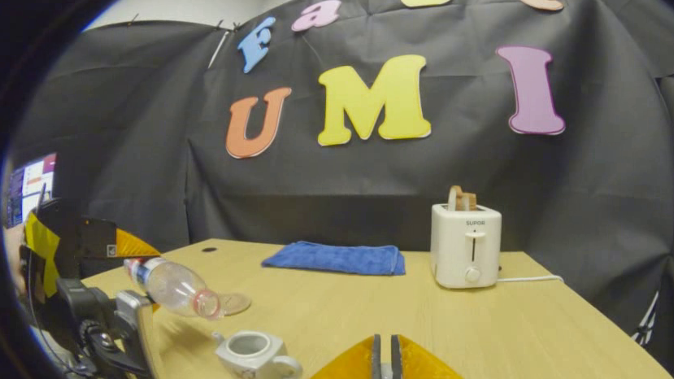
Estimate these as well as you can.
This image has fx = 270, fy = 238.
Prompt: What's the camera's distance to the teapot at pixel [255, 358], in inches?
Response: 6.7 in.

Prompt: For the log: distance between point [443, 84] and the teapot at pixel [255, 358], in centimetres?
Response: 76.4 cm.

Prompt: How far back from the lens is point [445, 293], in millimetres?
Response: 400 mm.

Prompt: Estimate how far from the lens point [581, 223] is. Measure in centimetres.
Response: 42.4 cm.

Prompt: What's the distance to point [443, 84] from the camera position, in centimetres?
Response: 62.5 cm.

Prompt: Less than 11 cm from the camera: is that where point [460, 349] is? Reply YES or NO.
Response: NO.

